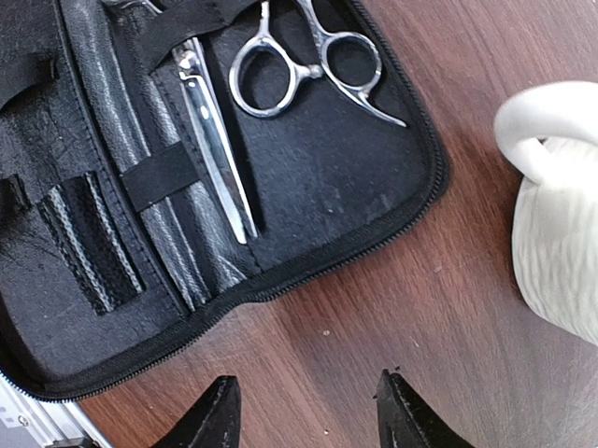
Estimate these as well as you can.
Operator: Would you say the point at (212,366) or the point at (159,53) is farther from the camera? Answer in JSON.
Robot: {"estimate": "point at (212,366)"}
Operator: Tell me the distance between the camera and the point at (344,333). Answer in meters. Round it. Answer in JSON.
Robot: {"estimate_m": 0.13}
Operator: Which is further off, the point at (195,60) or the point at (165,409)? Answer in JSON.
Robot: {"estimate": "point at (165,409)"}
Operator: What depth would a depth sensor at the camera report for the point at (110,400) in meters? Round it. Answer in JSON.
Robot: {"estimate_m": 0.14}
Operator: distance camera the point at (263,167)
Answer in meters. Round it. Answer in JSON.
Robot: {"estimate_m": 0.11}
